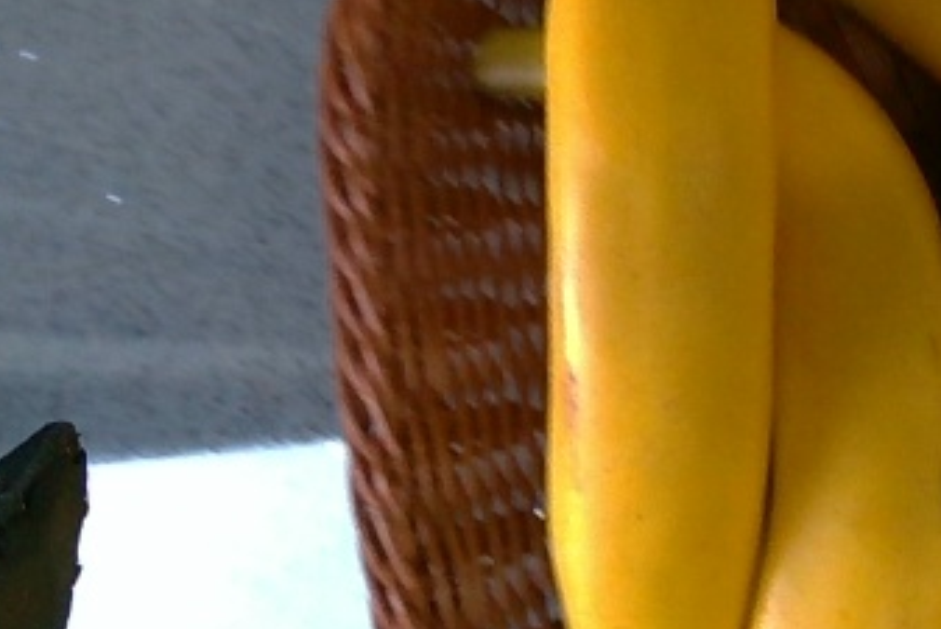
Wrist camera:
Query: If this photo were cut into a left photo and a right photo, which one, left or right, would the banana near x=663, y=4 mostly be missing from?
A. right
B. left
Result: B.
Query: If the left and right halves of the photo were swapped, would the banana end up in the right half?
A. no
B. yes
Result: A.
